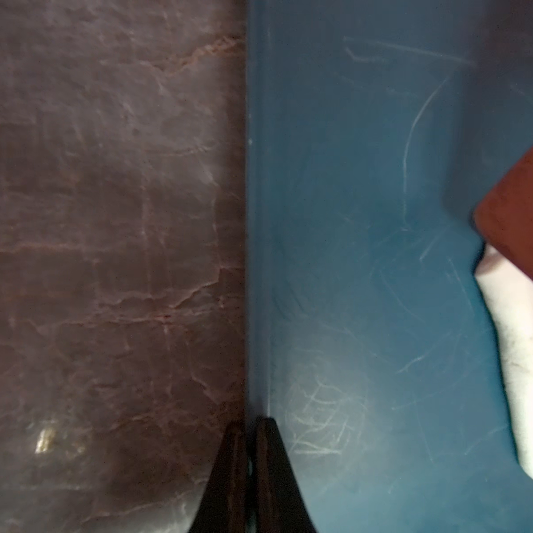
- Gripper needs to go left or right to reach the soft white irregular dough near (531, 320)?
- right
- What distance separates the soft white irregular dough near (531, 320) from the camera?
- 4.2in
- From the end effector's own viewpoint, up or down to point at the soft white irregular dough near (531, 320)?
- up
